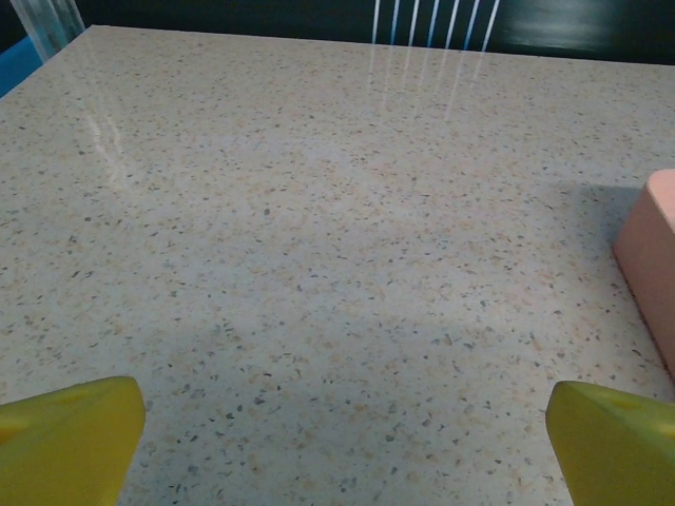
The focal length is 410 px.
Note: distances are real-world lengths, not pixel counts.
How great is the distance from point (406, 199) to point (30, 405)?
8.19 inches

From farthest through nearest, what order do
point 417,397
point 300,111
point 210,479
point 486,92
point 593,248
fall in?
point 486,92 > point 300,111 > point 593,248 > point 417,397 > point 210,479

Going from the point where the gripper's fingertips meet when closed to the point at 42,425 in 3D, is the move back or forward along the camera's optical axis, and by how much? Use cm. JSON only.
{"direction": "back", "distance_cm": 2.4}

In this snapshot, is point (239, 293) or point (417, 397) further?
point (239, 293)

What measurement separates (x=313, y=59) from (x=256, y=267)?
0.811ft

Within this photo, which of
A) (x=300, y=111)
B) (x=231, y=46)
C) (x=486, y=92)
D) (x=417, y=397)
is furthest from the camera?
(x=231, y=46)

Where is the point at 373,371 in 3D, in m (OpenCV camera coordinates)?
(0.015, 0.051, 0.174)

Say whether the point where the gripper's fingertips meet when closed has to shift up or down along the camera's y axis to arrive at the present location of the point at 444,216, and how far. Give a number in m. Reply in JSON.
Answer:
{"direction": "up", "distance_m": 0.055}

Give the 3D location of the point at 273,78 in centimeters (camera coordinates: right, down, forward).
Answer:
(-5.4, -14.7, 34.6)

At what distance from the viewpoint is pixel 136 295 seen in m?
0.195

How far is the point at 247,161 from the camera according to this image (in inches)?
10.54

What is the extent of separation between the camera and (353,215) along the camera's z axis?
0.238 m

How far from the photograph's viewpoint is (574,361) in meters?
0.180

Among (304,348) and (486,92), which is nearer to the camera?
(304,348)

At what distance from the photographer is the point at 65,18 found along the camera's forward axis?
410 millimetres

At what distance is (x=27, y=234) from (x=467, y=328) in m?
0.233

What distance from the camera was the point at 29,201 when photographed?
0.235 m

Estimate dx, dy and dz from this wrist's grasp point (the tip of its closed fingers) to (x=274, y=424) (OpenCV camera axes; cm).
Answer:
(-2.6, 3.2, 6.5)

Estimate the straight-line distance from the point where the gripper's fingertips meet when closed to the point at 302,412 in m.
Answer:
0.076

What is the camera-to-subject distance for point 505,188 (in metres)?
0.259

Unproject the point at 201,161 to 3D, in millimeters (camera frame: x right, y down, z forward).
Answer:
(-88, -59, 266)

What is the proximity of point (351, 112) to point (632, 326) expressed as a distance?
0.744ft

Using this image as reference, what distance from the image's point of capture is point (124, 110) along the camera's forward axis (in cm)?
30.5

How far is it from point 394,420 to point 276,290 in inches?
3.18

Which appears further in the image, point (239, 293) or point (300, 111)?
point (300, 111)

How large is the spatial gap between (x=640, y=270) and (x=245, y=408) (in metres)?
0.198

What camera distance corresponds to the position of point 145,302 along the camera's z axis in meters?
0.193
